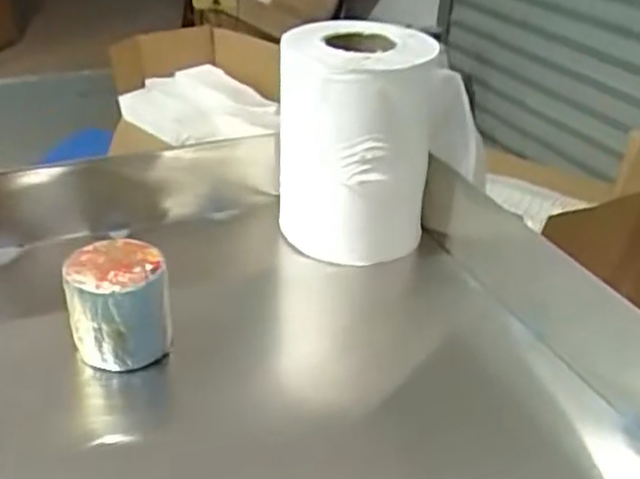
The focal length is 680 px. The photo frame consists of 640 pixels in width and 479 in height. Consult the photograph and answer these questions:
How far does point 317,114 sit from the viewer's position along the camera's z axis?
707 millimetres

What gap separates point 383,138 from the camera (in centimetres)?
69.3

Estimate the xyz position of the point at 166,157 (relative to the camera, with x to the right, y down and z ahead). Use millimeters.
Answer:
(-187, -100, 833)

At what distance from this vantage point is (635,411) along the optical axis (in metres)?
0.590

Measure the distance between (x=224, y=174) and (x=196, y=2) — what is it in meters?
1.846

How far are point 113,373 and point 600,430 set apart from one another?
1.444 feet

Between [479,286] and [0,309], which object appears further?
[0,309]

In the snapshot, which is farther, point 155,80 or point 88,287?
point 155,80

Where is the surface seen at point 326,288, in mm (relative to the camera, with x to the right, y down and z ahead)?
(8, 58, 819)

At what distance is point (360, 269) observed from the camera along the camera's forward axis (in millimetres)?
786

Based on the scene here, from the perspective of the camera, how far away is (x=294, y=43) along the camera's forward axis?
71.9 centimetres

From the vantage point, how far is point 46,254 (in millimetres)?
811

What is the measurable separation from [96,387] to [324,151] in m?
0.326

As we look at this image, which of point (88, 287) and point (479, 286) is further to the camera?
point (479, 286)

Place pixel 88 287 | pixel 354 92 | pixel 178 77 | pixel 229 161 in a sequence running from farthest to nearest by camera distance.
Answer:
1. pixel 178 77
2. pixel 229 161
3. pixel 354 92
4. pixel 88 287

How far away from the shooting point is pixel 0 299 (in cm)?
85.9

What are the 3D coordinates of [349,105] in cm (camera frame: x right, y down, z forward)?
(2.9, -13.3, 67.6)

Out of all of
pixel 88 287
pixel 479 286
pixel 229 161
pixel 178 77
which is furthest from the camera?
pixel 178 77

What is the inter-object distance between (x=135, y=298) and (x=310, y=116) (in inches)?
10.84

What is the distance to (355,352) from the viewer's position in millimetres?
896

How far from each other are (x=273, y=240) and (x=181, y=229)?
11.8 centimetres

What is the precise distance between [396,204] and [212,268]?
0.276 m

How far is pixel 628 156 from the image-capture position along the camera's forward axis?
1668 millimetres
